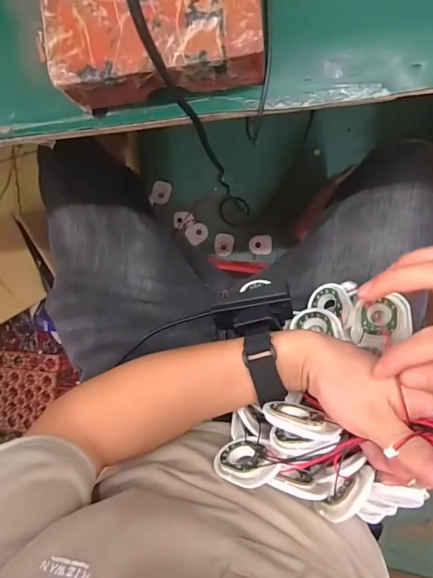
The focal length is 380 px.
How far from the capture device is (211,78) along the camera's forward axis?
0.242 meters

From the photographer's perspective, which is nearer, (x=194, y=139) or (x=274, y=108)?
(x=274, y=108)

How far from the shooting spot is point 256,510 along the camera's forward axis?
0.921ft

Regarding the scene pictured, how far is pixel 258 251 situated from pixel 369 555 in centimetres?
74.1

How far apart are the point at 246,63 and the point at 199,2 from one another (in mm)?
42

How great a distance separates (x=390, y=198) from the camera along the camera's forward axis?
452mm

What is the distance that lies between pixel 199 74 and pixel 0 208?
2.914ft

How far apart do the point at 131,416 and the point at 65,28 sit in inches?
10.82

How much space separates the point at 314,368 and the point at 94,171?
0.400 meters

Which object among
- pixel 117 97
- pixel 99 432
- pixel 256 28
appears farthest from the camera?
pixel 99 432

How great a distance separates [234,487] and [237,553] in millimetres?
42

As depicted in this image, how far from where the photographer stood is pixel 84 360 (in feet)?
1.359

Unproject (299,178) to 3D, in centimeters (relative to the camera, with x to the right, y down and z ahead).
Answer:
(21.3, -28.2, 97.1)

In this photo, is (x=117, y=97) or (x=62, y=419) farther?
(x=62, y=419)

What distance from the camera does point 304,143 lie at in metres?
0.953

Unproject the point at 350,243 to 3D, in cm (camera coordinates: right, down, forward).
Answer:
(16.1, -5.4, 45.8)

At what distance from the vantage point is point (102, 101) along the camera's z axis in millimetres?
261

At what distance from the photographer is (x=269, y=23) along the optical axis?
24.9 centimetres

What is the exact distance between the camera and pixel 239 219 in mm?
982

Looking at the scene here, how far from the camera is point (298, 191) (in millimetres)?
979

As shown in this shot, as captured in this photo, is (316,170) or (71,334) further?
(316,170)

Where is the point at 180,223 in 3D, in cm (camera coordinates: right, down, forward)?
(-9.6, -17.4, 100.6)

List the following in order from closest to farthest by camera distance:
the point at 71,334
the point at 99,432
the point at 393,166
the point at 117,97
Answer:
1. the point at 117,97
2. the point at 99,432
3. the point at 71,334
4. the point at 393,166
